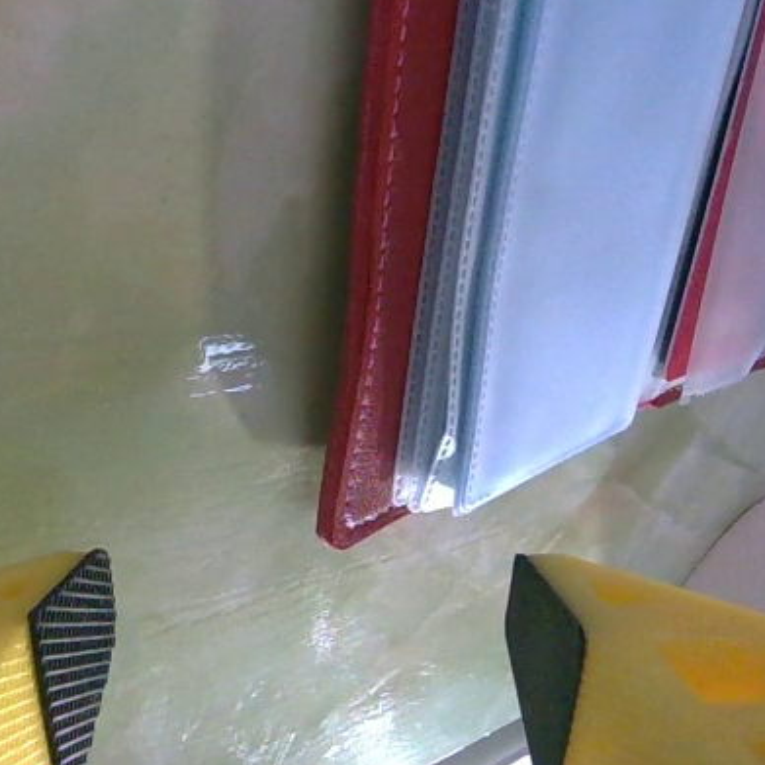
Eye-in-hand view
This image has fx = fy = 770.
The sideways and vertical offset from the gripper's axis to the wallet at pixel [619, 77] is 5 cm to the right and 5 cm up.
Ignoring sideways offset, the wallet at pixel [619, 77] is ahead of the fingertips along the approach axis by 5 cm.
